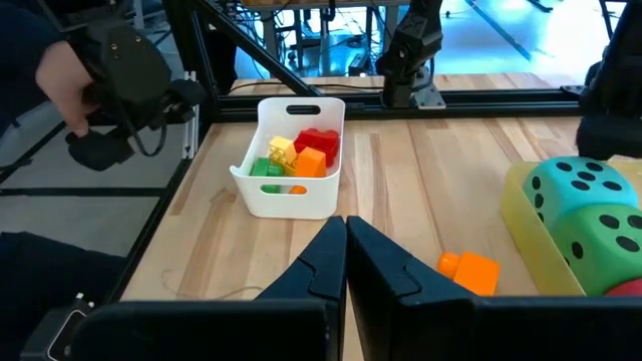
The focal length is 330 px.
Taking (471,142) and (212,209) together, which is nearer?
(212,209)

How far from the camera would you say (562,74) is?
2.342 feet

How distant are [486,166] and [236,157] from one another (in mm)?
400

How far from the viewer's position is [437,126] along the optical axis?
59.0cm

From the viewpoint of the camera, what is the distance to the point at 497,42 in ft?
9.821

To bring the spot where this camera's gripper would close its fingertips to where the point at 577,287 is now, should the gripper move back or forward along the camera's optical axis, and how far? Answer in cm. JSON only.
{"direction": "forward", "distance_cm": 17.3}

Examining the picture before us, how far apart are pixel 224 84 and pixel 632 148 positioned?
2.140 ft

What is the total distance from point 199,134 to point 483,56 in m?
2.880

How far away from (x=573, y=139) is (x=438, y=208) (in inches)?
11.75

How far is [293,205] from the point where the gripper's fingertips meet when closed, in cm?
31.2

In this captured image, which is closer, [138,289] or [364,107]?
[138,289]

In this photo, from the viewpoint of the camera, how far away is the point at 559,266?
0.305m

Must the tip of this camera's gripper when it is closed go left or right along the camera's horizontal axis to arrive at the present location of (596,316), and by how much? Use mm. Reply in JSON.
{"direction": "right", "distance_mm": 19}

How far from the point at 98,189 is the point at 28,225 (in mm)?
332

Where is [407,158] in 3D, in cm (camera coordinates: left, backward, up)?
(-14.3, -52.5, 3.1)

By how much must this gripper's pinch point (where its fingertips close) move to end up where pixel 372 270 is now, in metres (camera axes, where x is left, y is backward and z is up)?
(-0.002, 0.034, -0.003)

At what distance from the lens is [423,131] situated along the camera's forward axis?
0.578m

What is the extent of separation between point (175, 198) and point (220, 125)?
194mm

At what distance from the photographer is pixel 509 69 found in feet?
8.435

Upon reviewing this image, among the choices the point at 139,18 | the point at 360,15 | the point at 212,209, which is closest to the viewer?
the point at 212,209

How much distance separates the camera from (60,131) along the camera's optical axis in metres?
2.222

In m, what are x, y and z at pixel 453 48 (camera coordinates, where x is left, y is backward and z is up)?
(-1.224, -2.942, 1.173)

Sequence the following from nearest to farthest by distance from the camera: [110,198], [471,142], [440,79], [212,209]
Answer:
[212,209] → [471,142] → [440,79] → [110,198]

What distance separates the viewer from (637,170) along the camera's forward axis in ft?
1.523

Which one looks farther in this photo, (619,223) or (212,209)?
(212,209)

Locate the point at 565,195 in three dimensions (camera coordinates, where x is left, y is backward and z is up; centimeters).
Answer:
(-26.2, -34.3, -1.8)

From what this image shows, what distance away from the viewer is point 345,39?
8.723 ft
